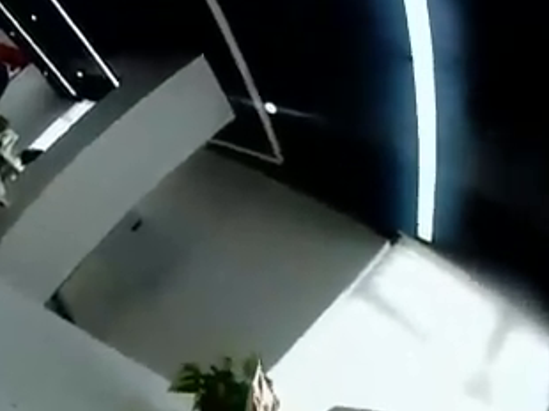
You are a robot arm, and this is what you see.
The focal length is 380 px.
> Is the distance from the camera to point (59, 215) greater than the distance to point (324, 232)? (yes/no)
no
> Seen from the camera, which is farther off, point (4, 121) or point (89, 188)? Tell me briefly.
point (4, 121)
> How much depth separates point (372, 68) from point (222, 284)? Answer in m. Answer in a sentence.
Point (222, 284) is 0.66 metres farther back.
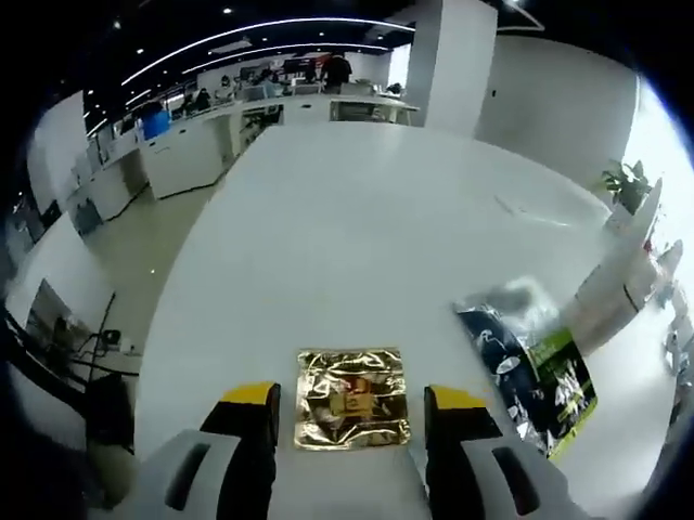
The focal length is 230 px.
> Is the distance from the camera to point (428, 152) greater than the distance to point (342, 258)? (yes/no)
yes
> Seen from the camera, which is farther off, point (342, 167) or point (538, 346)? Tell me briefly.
point (342, 167)
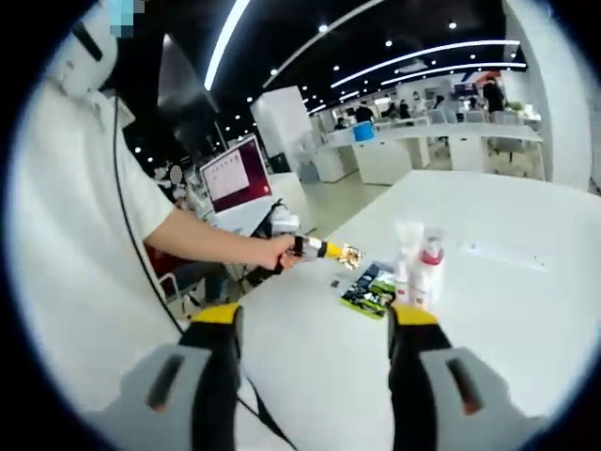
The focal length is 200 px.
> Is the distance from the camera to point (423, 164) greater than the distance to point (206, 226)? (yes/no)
yes
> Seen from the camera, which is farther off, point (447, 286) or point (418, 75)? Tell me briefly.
point (418, 75)
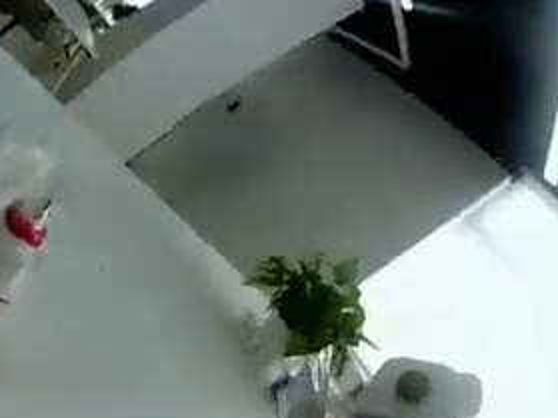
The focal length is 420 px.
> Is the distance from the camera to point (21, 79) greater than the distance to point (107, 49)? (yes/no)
no
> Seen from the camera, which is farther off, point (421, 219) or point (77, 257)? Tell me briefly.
point (421, 219)
